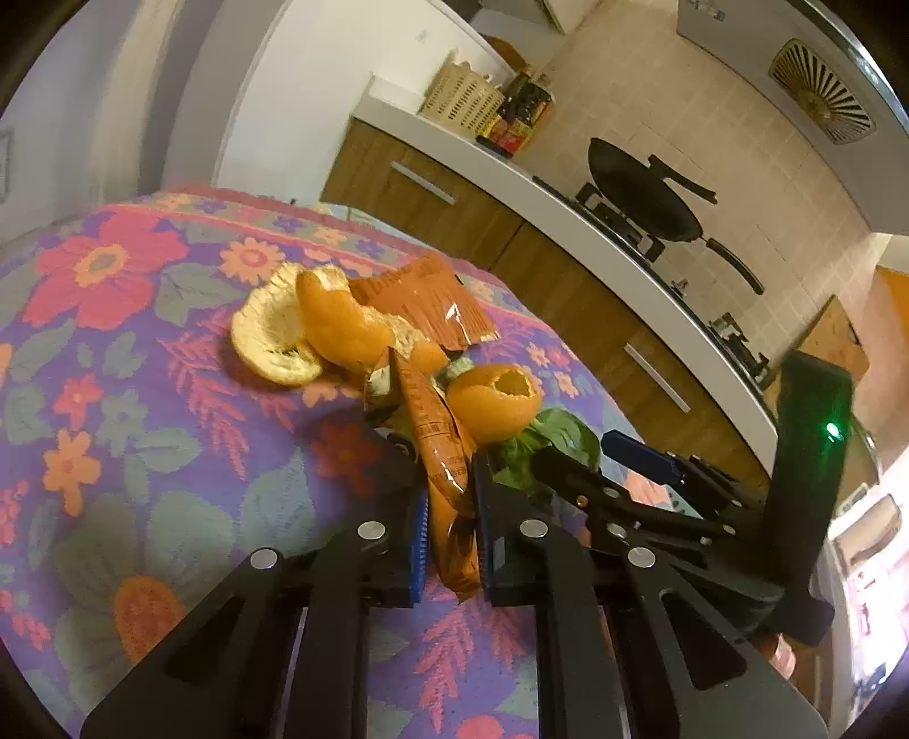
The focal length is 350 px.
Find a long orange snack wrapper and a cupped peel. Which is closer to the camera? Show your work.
Long orange snack wrapper: at (441, 449), depth ≈ 11.1 cm
Cupped peel: at (495, 398), depth ≈ 15.7 cm
Compare the depths: 11.1 < 15.7
Closer: long orange snack wrapper
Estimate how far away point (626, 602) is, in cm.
5.8
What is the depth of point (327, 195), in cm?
61.6
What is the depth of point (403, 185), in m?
0.533
